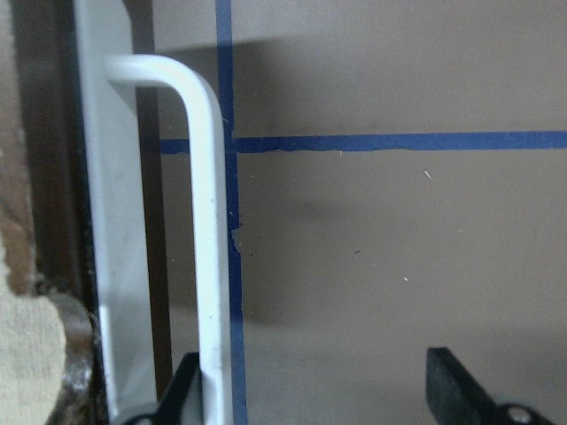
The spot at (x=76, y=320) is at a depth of 12.6 centimetres.
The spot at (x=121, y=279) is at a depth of 13.5 centimetres.
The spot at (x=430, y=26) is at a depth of 22.7 centimetres.
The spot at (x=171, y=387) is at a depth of 12.2 centimetres.
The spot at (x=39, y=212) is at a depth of 11.5 centimetres.
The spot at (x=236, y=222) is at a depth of 26.8 centimetres.
